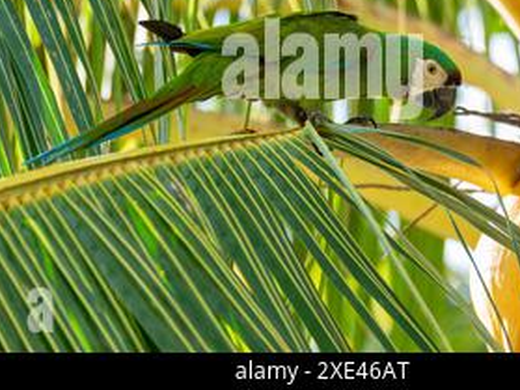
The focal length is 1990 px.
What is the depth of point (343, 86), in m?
1.964
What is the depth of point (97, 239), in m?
1.288
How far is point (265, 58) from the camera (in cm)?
189.2
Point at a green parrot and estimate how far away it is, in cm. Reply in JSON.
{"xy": [287, 75], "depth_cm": 193.6}
